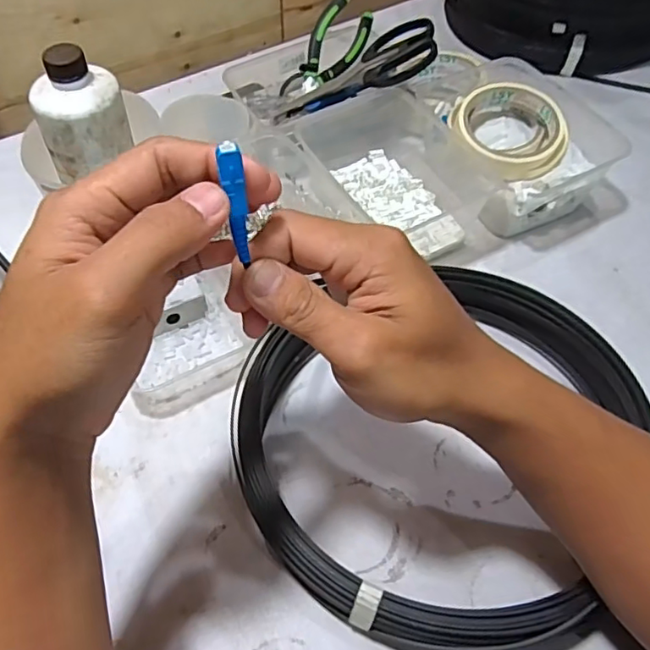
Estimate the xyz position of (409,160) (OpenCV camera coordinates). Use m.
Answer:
(0.084, -0.170, 0.628)

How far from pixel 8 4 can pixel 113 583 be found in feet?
2.196

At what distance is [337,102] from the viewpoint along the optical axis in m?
0.593

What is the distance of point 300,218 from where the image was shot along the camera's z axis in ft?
0.786

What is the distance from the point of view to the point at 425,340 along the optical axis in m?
0.237

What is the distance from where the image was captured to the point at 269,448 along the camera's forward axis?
41.9cm

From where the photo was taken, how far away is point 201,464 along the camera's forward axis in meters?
0.408

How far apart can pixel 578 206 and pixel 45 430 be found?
0.529m

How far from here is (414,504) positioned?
0.394m

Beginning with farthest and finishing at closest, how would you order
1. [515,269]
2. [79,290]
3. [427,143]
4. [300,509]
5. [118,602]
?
[427,143] > [515,269] > [300,509] > [118,602] > [79,290]

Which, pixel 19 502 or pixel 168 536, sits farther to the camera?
pixel 168 536

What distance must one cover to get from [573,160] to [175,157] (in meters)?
0.436

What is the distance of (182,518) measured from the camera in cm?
38.2

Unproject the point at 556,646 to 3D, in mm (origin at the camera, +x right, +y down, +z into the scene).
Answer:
(134, 191, 336)

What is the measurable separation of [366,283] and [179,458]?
0.243m

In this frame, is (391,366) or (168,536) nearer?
(391,366)

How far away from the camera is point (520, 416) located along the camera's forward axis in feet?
0.850

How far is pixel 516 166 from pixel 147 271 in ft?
1.366

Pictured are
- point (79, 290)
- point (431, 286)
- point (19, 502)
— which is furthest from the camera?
point (431, 286)

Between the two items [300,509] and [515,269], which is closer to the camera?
[300,509]

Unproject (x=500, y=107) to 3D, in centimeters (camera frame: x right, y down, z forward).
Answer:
(16.6, -20.6, 58.9)

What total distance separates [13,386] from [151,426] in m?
0.255

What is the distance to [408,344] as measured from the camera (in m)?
0.234
